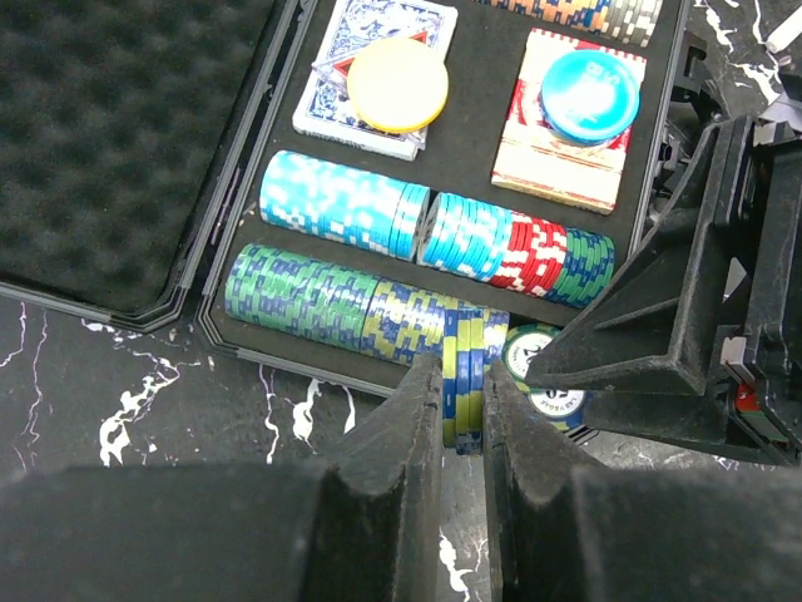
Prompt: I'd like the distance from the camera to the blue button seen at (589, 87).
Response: approx. 10.6 inches

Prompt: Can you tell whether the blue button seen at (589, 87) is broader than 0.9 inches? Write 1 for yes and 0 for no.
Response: 1

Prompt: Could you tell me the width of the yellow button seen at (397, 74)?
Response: approx. 1.9 inches

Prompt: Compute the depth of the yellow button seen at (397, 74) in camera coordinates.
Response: approx. 10.6 inches

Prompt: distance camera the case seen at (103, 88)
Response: approx. 10.2 inches

